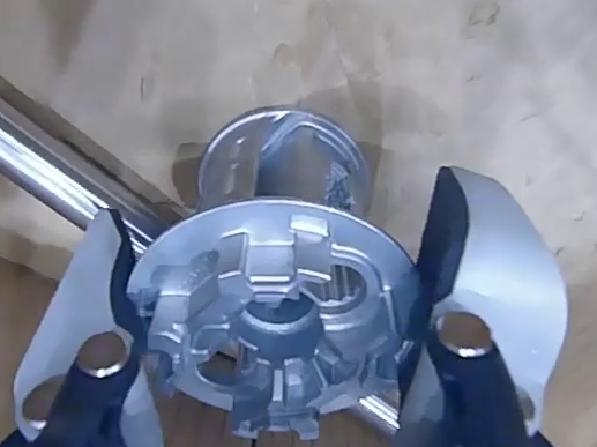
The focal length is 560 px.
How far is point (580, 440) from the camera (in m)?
0.215
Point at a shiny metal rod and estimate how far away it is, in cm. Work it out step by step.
Position in the image: (9, 133)
Edges: (46, 204), (85, 149)
Span in pixels = sqrt((85 - 46)^2 + (204 - 149)^2) = 67 px
Actual span ≈ 1.7 cm
Depth = focal length * actual span / span in pixels = 560 * 1.7 / 67 = 14.2 cm
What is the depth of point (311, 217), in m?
0.096
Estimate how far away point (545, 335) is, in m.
0.089
